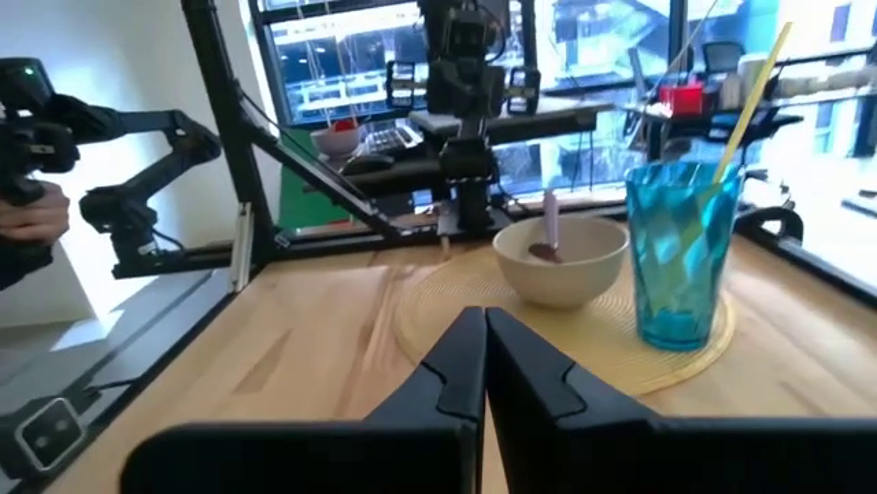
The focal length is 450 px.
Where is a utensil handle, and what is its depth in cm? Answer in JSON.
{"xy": [551, 224], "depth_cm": 54.1}
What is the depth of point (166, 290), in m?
0.774
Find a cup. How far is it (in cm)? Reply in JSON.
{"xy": [681, 261], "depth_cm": 36.3}
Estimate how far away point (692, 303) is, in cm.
37.9
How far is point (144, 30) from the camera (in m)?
2.967
